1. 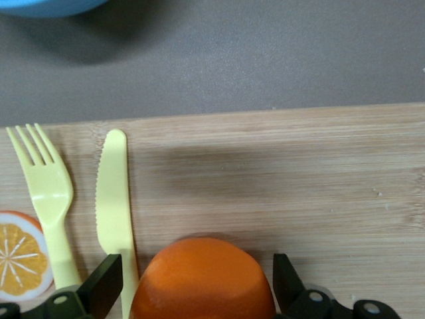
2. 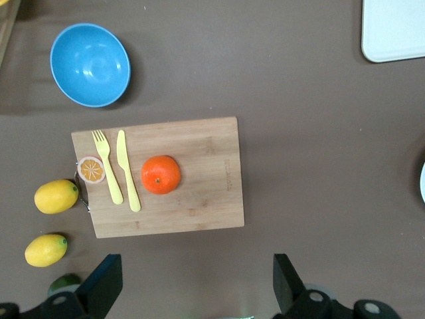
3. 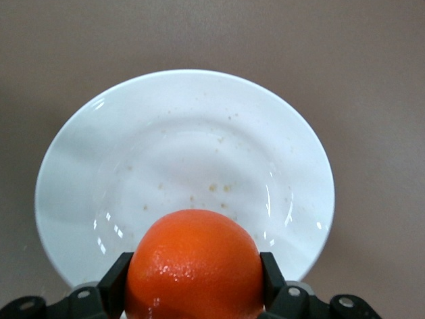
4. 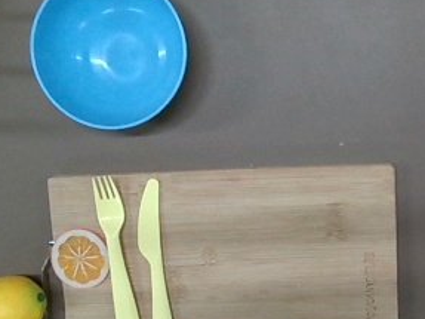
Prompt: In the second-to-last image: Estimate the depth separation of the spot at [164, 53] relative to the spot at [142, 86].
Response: 2.7 cm

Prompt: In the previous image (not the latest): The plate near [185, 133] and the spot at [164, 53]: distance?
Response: 6.1 cm

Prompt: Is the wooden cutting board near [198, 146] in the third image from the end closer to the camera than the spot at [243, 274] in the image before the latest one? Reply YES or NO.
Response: NO

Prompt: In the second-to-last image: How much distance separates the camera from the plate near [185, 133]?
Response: 20.5 cm

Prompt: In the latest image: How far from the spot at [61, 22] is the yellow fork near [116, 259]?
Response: 22.0 cm

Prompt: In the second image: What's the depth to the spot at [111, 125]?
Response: 51.7 cm

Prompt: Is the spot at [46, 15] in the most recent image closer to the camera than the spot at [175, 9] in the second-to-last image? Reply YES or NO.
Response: NO

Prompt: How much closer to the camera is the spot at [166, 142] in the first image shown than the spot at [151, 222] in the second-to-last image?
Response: 8.7 cm

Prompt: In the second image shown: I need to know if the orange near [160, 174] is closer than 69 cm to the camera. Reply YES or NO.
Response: YES

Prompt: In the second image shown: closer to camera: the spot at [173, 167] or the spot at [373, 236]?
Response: The spot at [173, 167]

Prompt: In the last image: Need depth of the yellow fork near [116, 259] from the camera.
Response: 56.9 cm

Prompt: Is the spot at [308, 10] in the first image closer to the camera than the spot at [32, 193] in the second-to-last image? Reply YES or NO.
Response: YES

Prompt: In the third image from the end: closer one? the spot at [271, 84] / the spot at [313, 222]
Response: The spot at [271, 84]

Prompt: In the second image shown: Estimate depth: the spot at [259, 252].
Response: 59.4 cm

